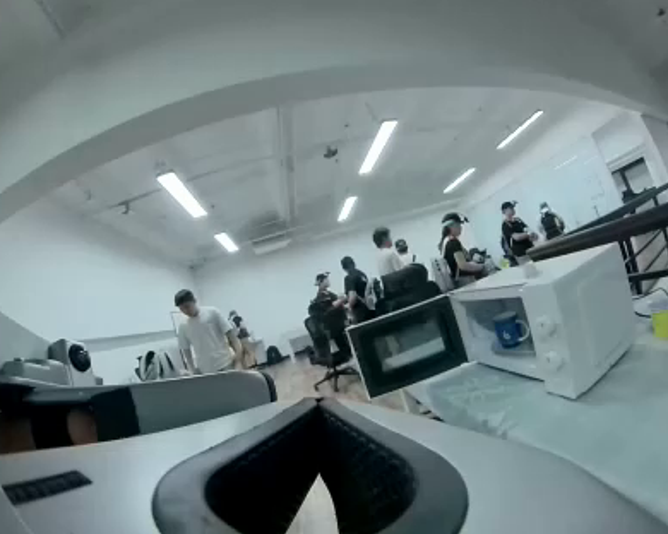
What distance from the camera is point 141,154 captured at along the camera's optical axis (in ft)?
7.571

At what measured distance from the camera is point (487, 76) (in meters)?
1.358

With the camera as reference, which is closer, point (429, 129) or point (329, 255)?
point (429, 129)

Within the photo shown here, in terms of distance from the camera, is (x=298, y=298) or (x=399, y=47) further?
(x=298, y=298)

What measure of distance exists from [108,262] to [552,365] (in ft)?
14.030

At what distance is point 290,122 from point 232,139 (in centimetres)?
73.8

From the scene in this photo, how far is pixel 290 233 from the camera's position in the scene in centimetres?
521.6

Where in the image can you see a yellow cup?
(660,322)

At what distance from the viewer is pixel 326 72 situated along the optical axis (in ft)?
3.599

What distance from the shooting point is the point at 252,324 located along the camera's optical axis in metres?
4.930

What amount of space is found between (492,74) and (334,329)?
2.835 m

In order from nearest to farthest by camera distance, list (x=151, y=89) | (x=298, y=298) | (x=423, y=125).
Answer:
(x=151, y=89)
(x=423, y=125)
(x=298, y=298)

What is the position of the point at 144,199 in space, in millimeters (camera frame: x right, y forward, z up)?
(-2557, 2953, 918)

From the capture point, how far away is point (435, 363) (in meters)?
0.779

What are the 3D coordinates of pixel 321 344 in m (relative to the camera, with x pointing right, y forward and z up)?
(-0.157, 3.110, -0.966)

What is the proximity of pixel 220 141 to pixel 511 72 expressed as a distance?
293.1 cm

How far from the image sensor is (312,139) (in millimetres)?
3334

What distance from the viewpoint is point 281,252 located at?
521.7 centimetres
